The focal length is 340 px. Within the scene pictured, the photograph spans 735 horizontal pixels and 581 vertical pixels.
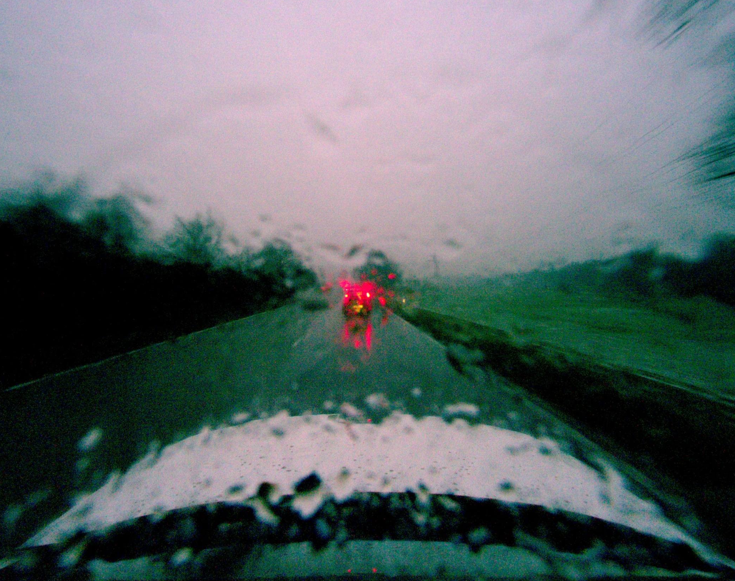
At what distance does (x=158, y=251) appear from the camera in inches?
763

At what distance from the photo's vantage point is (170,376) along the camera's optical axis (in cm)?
592

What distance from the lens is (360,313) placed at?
17582 mm

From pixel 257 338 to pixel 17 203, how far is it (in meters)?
10.4

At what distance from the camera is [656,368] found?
17.5m

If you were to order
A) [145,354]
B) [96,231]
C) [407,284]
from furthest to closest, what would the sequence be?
[407,284]
[96,231]
[145,354]

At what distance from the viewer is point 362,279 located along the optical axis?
17656 mm

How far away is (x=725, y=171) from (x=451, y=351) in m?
5.85

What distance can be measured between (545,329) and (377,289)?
69.4 feet

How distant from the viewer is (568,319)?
134 ft

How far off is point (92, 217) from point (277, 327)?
10314mm

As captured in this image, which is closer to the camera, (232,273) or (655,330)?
(655,330)

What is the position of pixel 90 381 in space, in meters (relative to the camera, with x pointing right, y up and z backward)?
(-4.69, -1.51, -5.59)

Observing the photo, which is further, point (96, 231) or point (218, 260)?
point (218, 260)

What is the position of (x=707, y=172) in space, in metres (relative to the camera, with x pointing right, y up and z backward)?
(6.04, 2.08, -6.40)

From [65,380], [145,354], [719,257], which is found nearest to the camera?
[65,380]

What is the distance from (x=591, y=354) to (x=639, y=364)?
3.17 meters

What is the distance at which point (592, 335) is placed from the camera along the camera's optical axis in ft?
92.3

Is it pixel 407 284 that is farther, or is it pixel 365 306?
pixel 407 284

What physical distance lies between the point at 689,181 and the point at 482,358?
4.89 metres

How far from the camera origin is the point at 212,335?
11.0 m

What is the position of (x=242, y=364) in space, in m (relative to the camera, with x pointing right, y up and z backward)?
(-2.50, -1.46, -6.74)

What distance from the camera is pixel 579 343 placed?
24473mm
